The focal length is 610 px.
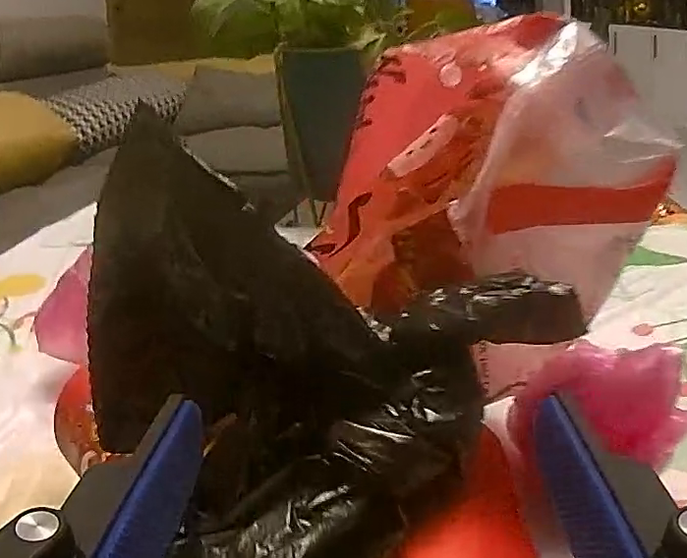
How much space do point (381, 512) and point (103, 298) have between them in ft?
0.290

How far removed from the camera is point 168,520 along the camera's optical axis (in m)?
0.095

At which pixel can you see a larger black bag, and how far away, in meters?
[251, 321], 0.142 meters

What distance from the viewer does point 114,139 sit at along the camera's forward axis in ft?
6.014

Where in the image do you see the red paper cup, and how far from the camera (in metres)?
(448, 556), 0.122 metres

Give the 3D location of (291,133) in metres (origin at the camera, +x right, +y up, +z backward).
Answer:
(-0.050, 0.140, -0.572)

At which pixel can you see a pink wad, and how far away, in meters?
(623, 399), 0.168 meters

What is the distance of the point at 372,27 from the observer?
20.32 inches

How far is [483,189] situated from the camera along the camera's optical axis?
0.162 metres

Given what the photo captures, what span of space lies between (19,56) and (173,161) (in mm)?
2065

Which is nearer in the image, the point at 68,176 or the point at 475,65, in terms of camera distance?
the point at 475,65

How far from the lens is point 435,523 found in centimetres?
13.2

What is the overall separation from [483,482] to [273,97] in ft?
6.574

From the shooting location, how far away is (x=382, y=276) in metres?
0.177

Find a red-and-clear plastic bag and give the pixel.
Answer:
(487, 162)

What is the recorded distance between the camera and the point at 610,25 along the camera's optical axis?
4029mm

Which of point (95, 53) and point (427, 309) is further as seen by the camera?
point (95, 53)

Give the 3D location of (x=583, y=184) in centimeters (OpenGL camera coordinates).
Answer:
(6.8, 2.7, -16.3)

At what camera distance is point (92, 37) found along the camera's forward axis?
6.952 ft

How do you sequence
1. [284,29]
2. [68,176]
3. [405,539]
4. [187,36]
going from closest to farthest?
1. [405,539]
2. [284,29]
3. [68,176]
4. [187,36]

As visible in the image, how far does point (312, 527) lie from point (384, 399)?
3.6 cm
